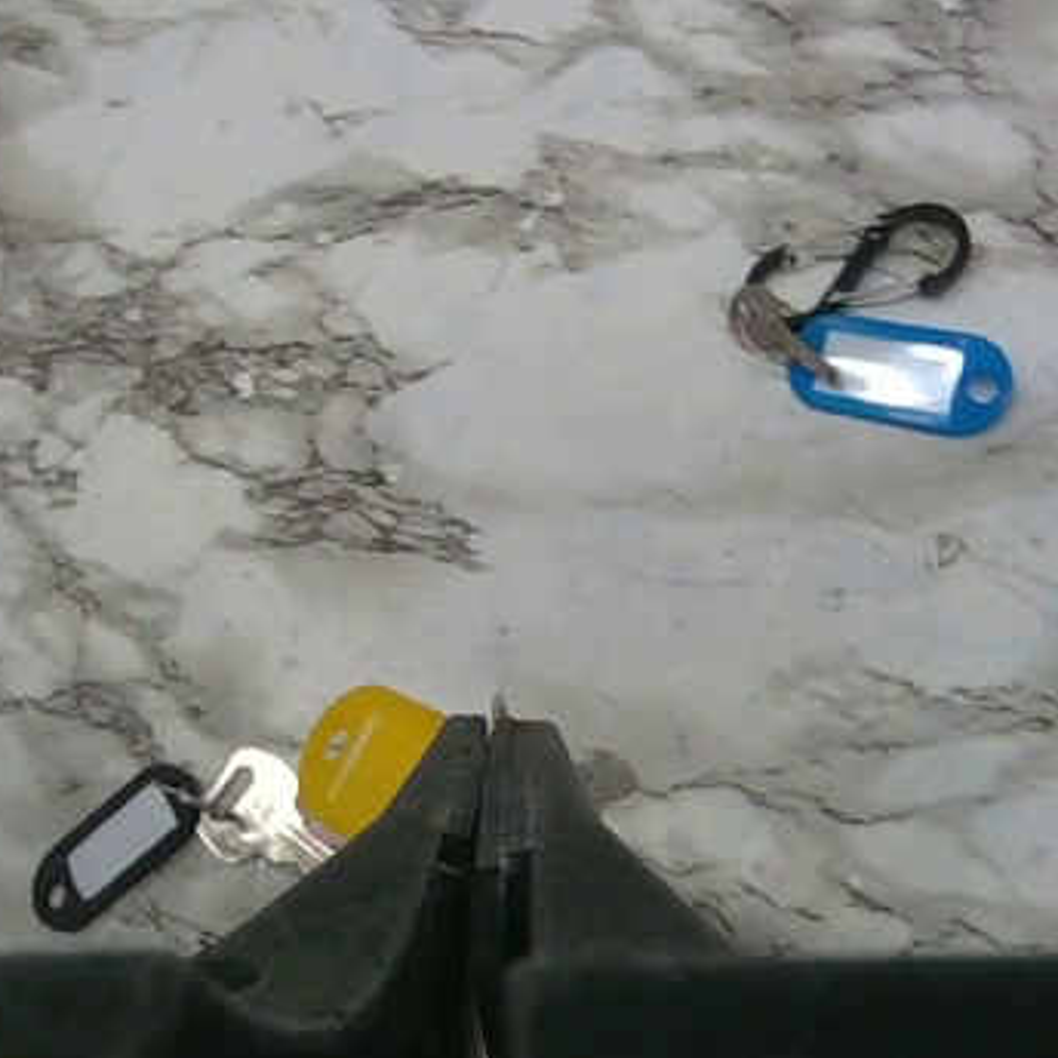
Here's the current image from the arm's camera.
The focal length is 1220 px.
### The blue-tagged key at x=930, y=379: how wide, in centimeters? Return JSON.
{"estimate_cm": 2.1}

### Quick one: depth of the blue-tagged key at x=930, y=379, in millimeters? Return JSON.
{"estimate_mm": 260}

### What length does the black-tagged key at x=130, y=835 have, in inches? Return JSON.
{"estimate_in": 1.9}

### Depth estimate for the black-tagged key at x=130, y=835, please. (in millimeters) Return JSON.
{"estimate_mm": 281}

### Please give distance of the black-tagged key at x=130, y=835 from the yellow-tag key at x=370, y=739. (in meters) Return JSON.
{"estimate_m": 0.137}

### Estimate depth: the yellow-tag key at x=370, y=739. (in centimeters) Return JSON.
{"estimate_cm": 17.0}

